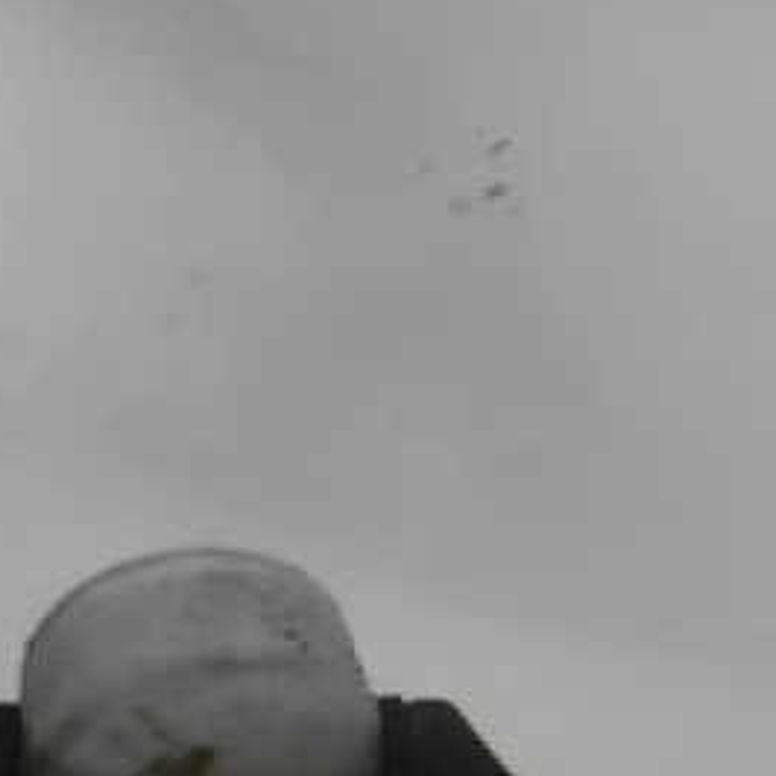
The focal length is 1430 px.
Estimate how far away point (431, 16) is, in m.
0.285
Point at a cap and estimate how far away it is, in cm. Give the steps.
Position in the image: (200, 727)
Edges: (28, 745), (378, 714)
Span in the image = √((378 - 28)² + (745 - 714)²) = 351 px
True span ≈ 2.8 cm
Distance from the camera = focal length · true span / span in the image = 1430 · 2.8 / 351 = 11.4 cm
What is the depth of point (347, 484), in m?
0.325
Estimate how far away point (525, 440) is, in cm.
32.9
